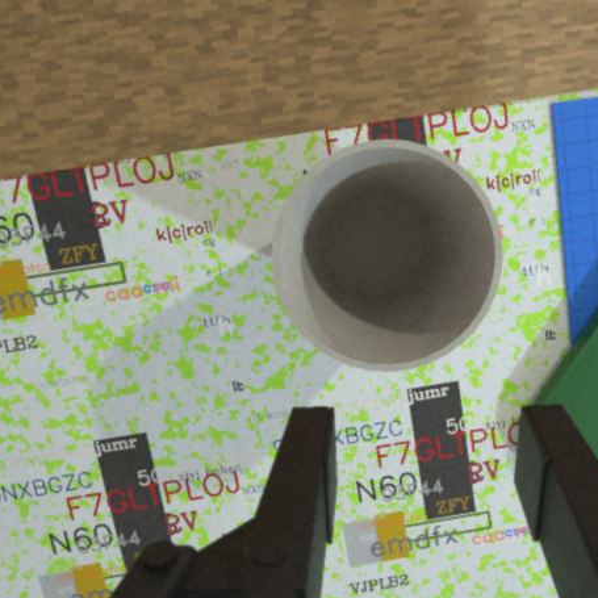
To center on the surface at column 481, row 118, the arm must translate right.
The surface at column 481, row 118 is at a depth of 32.7 centimetres.
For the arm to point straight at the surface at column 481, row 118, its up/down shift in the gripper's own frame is 4.4 centimetres up.
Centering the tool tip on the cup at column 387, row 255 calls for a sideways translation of 0.4 centimetres to the left.
